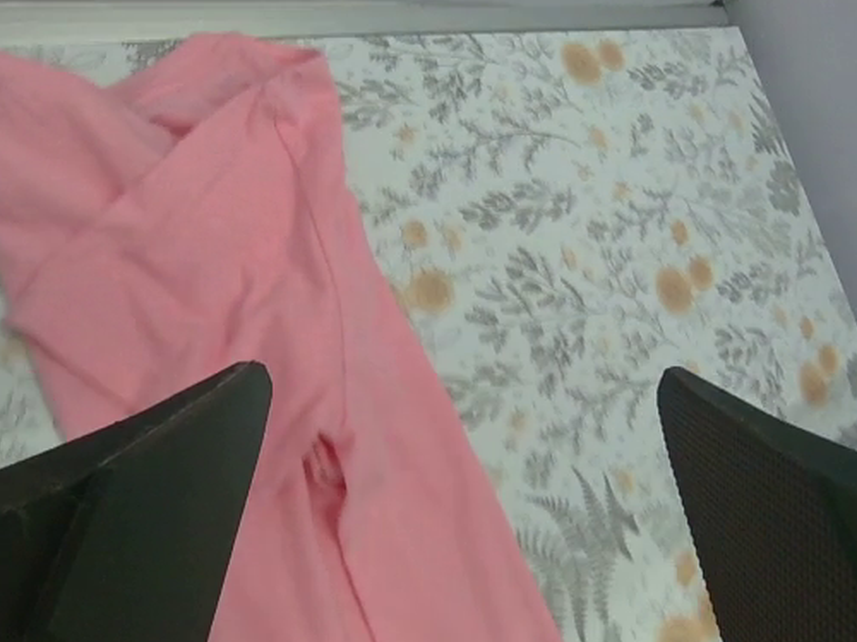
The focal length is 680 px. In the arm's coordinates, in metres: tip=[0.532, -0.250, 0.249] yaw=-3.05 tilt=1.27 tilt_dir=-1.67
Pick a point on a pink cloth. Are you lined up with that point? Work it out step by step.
Pink cloth: pixel (172, 218)
Spot straight below the gripper: (218, 461)
Offset right in the picture ≈ -0.040 m
Offset up in the picture ≈ 0.122 m
Picture right, in the arm's axes = (cos(yaw), sin(yaw)) = (cos(-3.05), sin(-3.05)) = (-0.996, -0.091)
Picture up, in the arm's axes = (-sin(yaw), cos(yaw)) = (0.091, -0.996)
Move = offset right × picture right + offset up × picture up = -0.040 × (-0.996, -0.091) + 0.122 × (0.091, -0.996) = (0.051, -0.118) m
New position = tip + move = (0.532, -0.250) + (0.051, -0.118) = (0.583, -0.368) m
Length of the move = √(0.051² + (-0.118)²) = 0.129 m
Lined up (within 0.02 m)? 0.129 ≥ 0.02, so no
